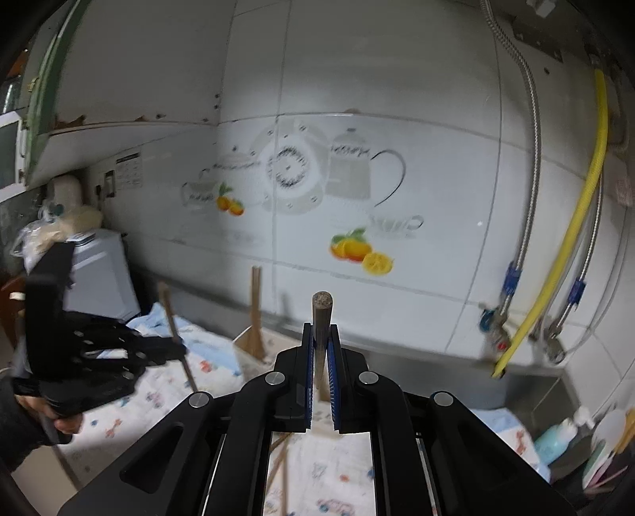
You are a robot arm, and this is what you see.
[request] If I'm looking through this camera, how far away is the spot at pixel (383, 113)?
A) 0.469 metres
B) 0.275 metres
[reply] B
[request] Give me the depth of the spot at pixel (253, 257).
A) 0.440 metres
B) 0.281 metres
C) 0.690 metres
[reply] A
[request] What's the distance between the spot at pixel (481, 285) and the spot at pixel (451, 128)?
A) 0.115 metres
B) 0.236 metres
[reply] B
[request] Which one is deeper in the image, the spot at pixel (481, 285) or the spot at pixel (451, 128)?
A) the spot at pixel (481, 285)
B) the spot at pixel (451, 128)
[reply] A
